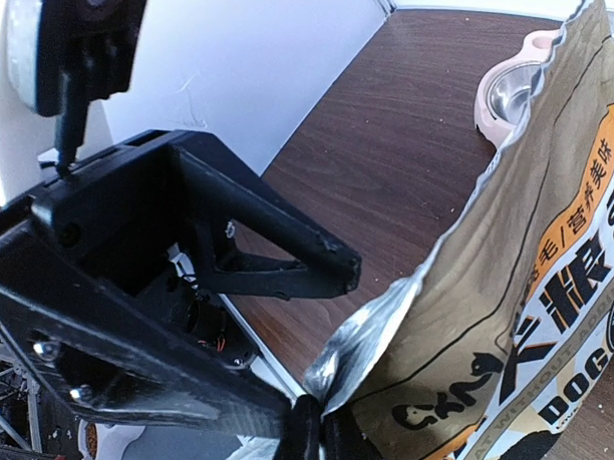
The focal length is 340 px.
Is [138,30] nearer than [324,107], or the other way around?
[138,30]

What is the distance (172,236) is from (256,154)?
1.750 feet

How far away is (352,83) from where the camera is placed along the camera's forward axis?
2.004 ft

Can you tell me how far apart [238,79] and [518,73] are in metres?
0.47

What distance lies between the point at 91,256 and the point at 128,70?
60 mm

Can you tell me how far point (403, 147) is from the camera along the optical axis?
1.552 feet

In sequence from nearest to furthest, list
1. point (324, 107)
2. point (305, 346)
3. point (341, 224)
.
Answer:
point (305, 346)
point (341, 224)
point (324, 107)

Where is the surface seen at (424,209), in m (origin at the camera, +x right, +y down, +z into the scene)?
(0.148, -0.025, 0.411)

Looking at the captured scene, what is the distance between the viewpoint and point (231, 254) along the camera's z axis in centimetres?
14.0

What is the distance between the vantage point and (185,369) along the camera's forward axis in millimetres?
64

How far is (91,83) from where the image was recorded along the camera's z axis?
80mm

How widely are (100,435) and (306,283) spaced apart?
707mm

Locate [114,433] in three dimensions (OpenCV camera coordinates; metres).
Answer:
(-0.376, 0.395, 0.508)

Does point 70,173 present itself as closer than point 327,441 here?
No

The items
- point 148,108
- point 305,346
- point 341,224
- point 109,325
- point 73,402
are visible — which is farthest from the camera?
point 148,108

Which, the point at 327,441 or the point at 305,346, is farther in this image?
the point at 305,346

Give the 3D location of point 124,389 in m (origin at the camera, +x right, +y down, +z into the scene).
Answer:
(-0.055, 0.048, 0.085)

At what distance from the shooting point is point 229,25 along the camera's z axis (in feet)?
1.74

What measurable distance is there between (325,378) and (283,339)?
0.39 m

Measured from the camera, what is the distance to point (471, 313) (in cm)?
7.6

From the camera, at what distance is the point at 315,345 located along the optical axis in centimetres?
41.7

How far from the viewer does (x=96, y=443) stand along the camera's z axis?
1.723ft

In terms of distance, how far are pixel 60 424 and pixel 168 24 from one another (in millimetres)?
3549
